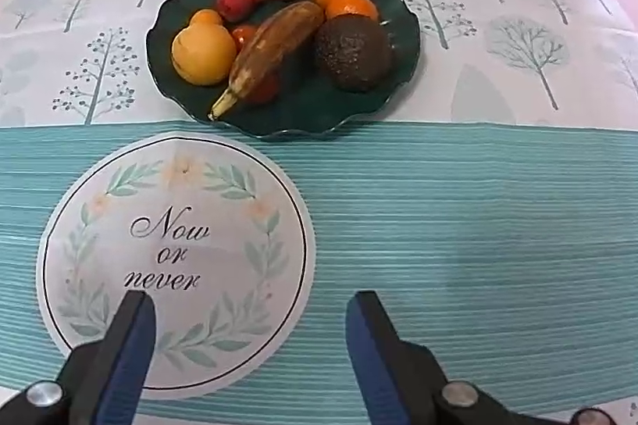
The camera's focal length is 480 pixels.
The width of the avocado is 6.0 cm.
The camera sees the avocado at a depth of 34.2 cm.
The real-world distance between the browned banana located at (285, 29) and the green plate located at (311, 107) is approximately 6.9 cm.
